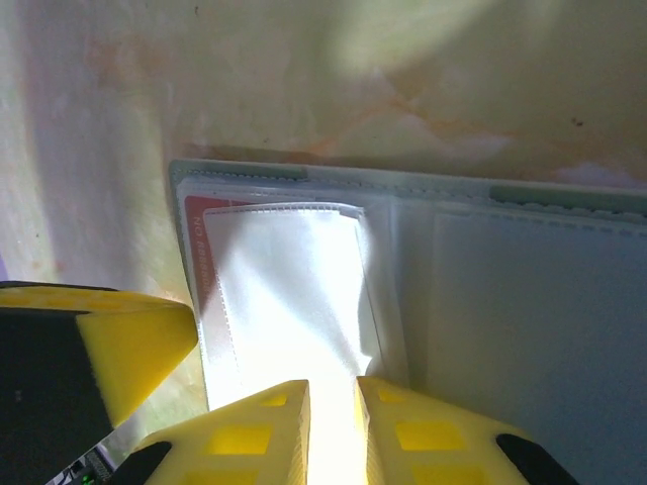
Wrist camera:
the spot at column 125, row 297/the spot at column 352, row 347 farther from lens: spot at column 125, row 297
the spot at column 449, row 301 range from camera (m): 0.077
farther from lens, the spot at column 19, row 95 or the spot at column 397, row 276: spot at column 19, row 95
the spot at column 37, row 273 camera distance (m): 0.328
